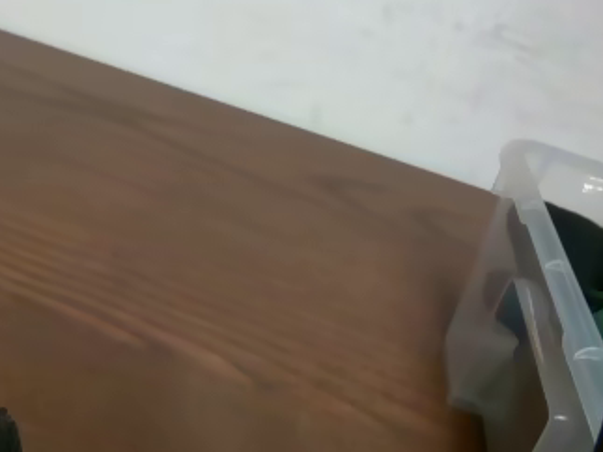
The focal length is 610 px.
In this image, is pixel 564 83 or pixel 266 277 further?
pixel 564 83

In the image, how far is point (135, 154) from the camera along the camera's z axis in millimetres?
488

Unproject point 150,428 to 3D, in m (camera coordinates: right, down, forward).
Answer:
(-0.071, 0.095, 0.285)

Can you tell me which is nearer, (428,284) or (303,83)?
(428,284)

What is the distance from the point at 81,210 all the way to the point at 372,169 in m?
0.284

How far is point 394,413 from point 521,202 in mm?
135

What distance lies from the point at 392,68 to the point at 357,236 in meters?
0.188

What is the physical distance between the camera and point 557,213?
0.305 m

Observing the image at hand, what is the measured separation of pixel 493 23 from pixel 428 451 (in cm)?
38.3

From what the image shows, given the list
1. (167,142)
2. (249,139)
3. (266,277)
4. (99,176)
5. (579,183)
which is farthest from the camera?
(249,139)

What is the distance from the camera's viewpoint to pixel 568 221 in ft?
0.989

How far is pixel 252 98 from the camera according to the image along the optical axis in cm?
61.3

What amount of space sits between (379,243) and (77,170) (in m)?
0.235

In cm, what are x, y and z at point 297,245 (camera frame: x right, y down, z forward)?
(-0.3, 1.4, 44.2)

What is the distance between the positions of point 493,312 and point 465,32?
1.066 feet

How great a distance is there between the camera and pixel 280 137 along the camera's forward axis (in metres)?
0.587

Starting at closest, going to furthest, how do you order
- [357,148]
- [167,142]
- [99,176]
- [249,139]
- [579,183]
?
[579,183], [99,176], [167,142], [249,139], [357,148]

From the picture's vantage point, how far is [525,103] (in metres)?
0.566

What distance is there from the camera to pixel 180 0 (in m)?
0.577

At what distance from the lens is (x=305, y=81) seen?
1.949 feet

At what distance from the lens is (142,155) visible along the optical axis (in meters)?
0.489

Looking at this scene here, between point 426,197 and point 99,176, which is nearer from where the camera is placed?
point 99,176

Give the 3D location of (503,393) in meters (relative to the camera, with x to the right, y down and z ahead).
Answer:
(0.103, 0.086, 0.311)
